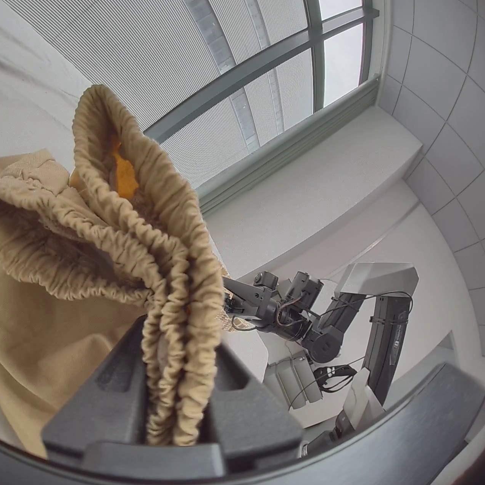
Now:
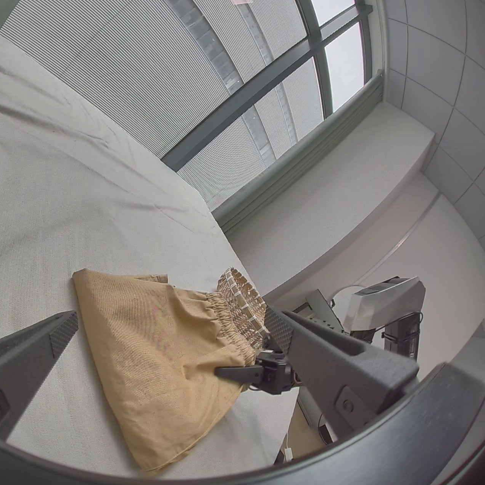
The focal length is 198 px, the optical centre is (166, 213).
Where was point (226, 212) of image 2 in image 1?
[205, 194]
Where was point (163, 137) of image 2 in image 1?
[147, 111]
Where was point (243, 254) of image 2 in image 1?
[217, 236]
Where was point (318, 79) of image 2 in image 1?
[313, 72]
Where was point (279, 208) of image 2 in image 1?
[258, 195]
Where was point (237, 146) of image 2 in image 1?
[222, 128]
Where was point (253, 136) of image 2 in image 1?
[239, 119]
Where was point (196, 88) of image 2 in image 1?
[186, 62]
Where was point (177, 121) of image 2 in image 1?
[163, 94]
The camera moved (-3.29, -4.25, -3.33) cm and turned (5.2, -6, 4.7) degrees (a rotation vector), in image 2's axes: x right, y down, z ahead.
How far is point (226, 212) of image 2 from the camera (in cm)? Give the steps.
Match in image 1: (205, 194)
Lens distortion: small
Corrected for the turn = (205, 194) rotated by (-5.2, 6, -4.7) degrees = (226, 208)
Shift in y = 208 - 212 = -4 px, too small to triangulate
Estimated depth: about 181.1 cm
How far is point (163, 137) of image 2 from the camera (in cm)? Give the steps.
Match in image 1: (147, 111)
Lens distortion: too large to triangulate
Estimated depth: about 134.1 cm
